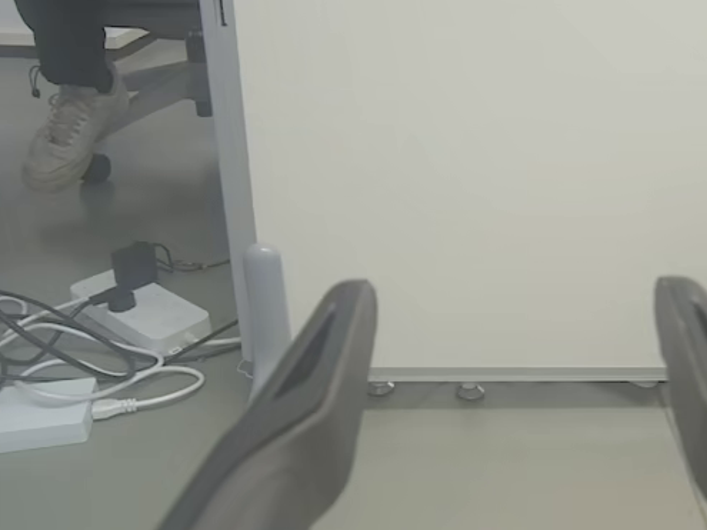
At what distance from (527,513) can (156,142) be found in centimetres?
150.0

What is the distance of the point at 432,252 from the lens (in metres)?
0.785

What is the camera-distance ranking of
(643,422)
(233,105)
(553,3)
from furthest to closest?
(643,422), (233,105), (553,3)

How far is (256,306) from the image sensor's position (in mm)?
833

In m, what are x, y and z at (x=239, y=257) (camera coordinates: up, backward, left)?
(0.008, -0.820, 0.118)

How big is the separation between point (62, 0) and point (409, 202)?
1.010m

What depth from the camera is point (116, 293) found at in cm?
114.3

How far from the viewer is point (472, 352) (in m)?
0.843

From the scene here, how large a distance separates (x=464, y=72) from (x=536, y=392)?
46.4 cm

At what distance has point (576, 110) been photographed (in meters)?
0.684

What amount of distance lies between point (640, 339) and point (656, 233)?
14.5 centimetres

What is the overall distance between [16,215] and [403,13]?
113.9 cm

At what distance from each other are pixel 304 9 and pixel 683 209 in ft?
1.462

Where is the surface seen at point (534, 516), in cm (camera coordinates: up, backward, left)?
(-27.7, -74.5, -19.8)

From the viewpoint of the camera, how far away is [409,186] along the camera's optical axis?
2.460 ft

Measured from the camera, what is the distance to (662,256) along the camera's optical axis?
74.8 cm

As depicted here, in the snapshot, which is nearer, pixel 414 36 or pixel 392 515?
pixel 414 36

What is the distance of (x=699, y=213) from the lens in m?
0.719

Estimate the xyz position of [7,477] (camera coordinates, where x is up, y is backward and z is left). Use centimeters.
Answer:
(-23.8, -88.6, 37.5)

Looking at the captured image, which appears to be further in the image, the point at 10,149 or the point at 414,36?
the point at 10,149

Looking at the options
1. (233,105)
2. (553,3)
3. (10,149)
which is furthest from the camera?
(10,149)

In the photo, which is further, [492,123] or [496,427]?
[496,427]

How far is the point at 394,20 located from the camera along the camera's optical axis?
66.8 centimetres
